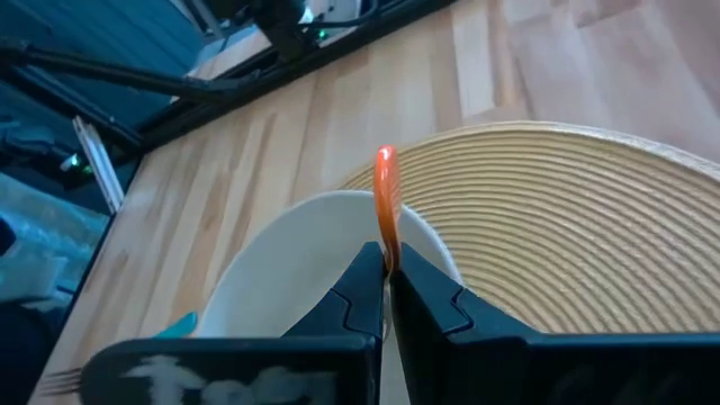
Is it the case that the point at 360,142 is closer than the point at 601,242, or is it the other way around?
the point at 601,242

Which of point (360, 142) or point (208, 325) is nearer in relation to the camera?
point (208, 325)

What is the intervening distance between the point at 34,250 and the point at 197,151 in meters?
0.619

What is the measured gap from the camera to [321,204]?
222mm

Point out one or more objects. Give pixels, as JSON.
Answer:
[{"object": "orange-handled spoon", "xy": [386, 203]}]

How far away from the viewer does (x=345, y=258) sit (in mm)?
247

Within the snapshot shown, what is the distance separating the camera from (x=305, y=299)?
10.24 inches

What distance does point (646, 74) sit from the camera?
217 millimetres

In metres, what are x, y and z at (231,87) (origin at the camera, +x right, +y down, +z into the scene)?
(-0.171, -0.151, 0.483)

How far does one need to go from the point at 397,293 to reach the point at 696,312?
15.1cm

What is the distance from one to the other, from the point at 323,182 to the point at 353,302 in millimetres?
268

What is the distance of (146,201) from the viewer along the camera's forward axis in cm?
52.3

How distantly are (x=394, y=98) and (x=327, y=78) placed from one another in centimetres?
11.5

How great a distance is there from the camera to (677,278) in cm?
16.2

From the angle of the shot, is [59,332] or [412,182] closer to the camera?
[412,182]

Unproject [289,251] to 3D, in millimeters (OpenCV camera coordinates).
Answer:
(-47, 33, 243)

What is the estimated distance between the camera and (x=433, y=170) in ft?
0.877

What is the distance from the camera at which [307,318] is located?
0.064m
